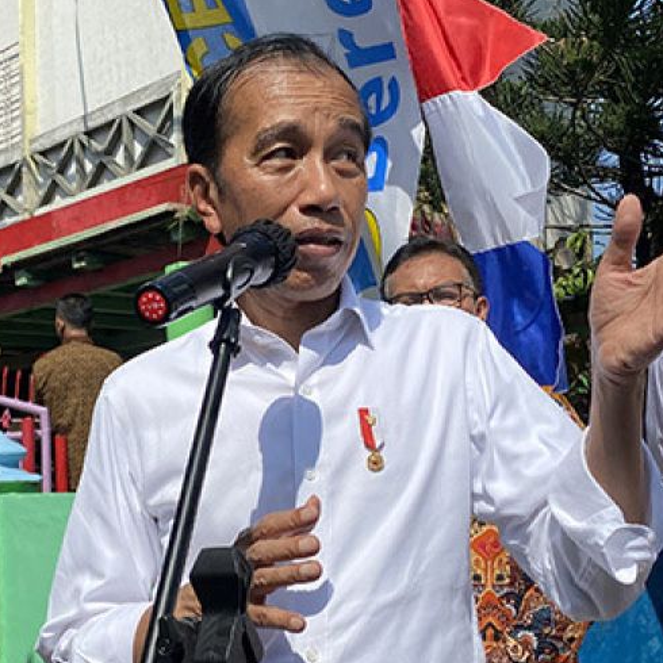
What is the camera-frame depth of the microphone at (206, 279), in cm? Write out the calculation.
Edges: (138, 315), (294, 237)
True span across the view ~ 19.3 cm
Span in pixels = sqrt((294 - 138)**2 + (315 - 237)**2) = 174 px
Focal length ~ 1230 px
Depth = focal length * true span / span in pixels = 1230 * 19.3 / 174 = 136.4 cm
